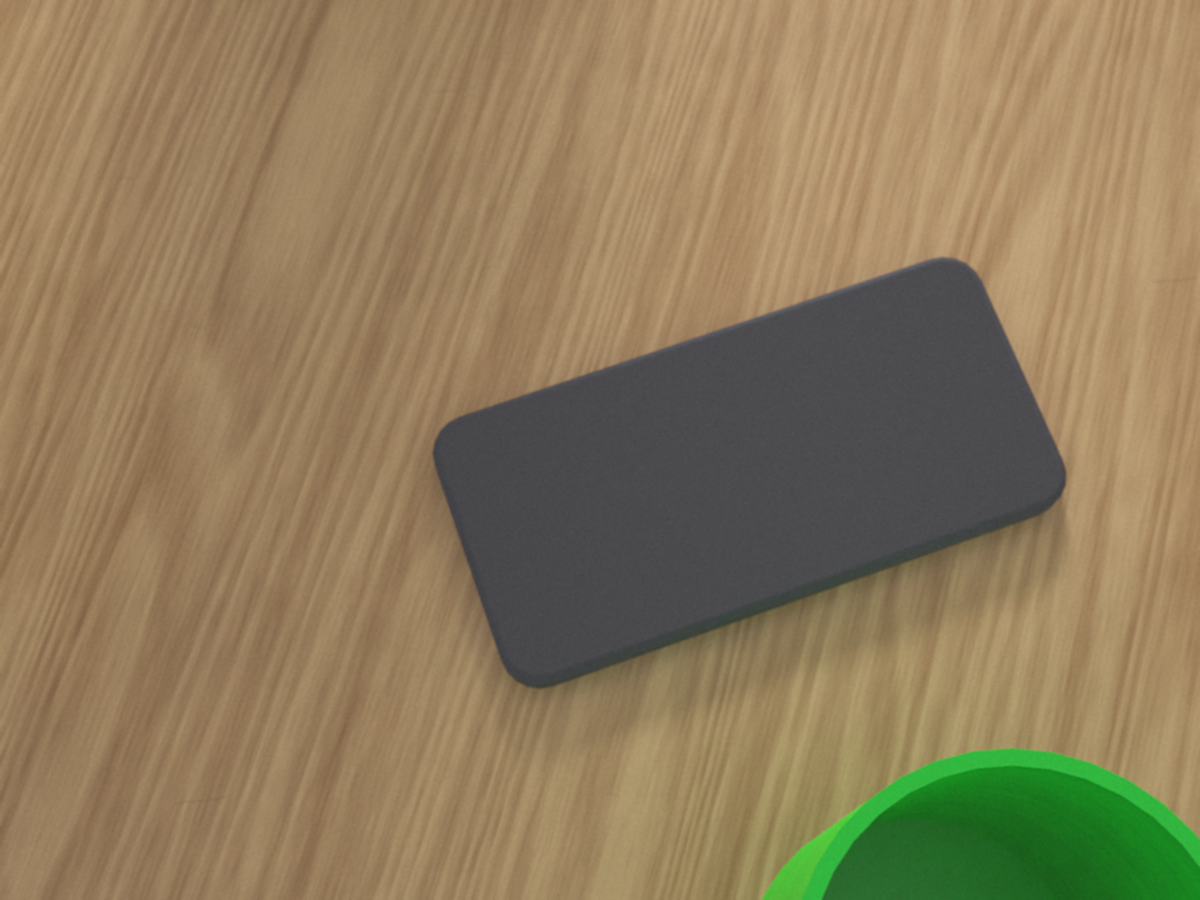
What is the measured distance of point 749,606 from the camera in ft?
1.34

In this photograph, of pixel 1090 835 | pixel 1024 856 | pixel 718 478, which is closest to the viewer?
pixel 1090 835

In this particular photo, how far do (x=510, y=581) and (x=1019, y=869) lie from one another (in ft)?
0.44

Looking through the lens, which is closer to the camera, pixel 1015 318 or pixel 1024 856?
pixel 1024 856

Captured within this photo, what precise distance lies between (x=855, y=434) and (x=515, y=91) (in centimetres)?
12.9

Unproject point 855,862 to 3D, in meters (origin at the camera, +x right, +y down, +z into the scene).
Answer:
(0.058, 0.094, 0.395)

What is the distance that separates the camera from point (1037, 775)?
1.019 feet

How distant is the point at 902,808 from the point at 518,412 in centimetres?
13.2

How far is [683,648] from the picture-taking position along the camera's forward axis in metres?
0.41

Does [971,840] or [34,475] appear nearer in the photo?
[971,840]

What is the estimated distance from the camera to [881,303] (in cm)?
43.1

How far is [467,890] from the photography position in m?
0.40

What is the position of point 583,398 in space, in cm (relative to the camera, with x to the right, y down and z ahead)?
(-0.4, -1.3, 42.3)

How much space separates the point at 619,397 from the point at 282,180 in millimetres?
107

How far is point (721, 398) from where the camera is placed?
42.3 cm

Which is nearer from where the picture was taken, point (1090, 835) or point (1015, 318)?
point (1090, 835)

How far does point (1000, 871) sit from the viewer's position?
1.293 feet

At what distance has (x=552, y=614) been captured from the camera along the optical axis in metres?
0.41

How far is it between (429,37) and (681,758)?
200 millimetres

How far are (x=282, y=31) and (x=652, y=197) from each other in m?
0.11

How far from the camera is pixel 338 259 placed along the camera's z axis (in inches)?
17.46

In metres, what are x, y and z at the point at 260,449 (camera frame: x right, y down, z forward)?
(-0.084, 0.000, 0.429)

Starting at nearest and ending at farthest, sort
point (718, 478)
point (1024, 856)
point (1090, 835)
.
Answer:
point (1090, 835) → point (1024, 856) → point (718, 478)
